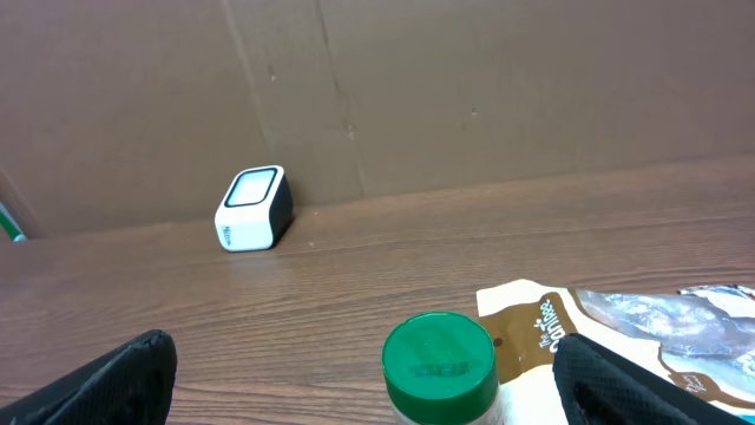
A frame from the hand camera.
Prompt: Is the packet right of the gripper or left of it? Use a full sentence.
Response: With the gripper as reference, the packet sits to the right.

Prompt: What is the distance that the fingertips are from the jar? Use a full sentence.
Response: The jar lies roughly 0.139m from the fingertips.

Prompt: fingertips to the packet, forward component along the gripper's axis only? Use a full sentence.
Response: The forward offset of the packet from the gripper's fingertips along the gripper's pointing direction is 0.126m.

